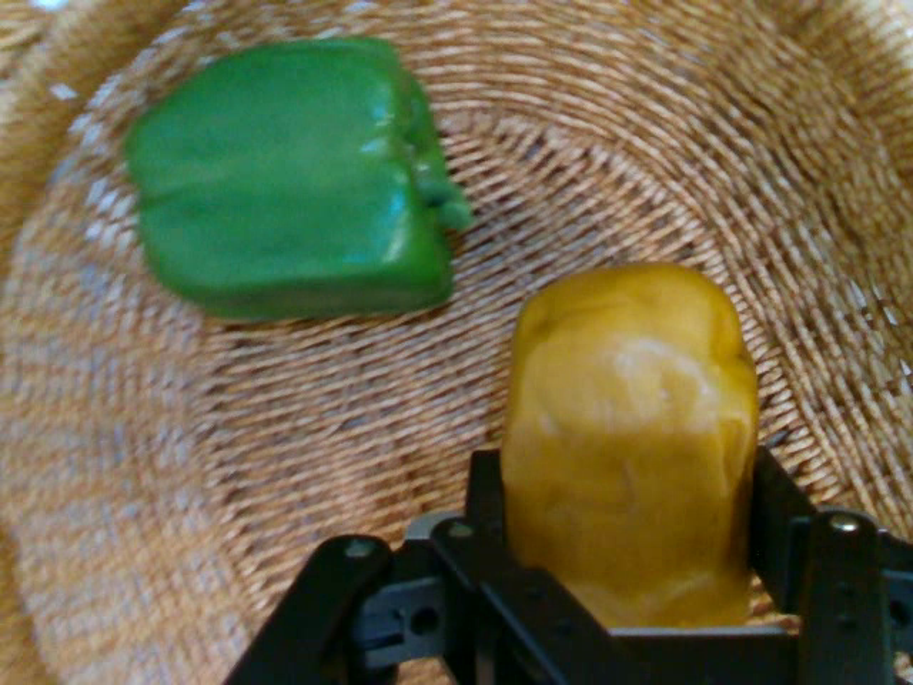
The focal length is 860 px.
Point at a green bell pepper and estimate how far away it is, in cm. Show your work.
Location: (293, 177)
Edges: (135, 190), (446, 171)
Apparent size = √((446 - 135)² + (190 - 171)²) = 312 px
Actual size ≈ 7.9 cm
Depth = focal length · actual size / apparent size = 860 · 7.9 / 312 = 21.8 cm
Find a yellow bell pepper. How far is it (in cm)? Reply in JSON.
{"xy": [628, 401], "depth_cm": 15.4}
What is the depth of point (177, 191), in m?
0.211
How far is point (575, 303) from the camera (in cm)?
16.4
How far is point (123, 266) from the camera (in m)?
0.259
